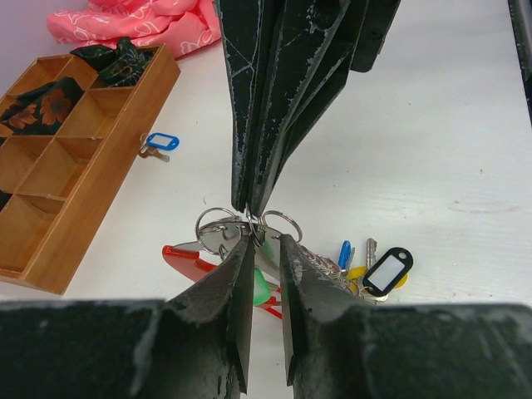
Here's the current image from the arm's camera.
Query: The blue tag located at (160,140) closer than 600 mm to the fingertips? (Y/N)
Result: Y
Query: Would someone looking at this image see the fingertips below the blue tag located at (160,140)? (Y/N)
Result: Y.
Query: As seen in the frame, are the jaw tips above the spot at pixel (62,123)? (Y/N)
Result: N.
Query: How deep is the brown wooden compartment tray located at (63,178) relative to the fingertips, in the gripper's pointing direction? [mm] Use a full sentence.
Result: The fingertips would draw even with the brown wooden compartment tray after a forward move of 203 mm.
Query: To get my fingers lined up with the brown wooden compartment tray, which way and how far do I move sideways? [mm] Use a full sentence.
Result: The side offset from the fingertips to the brown wooden compartment tray works out to 260 mm to the left.
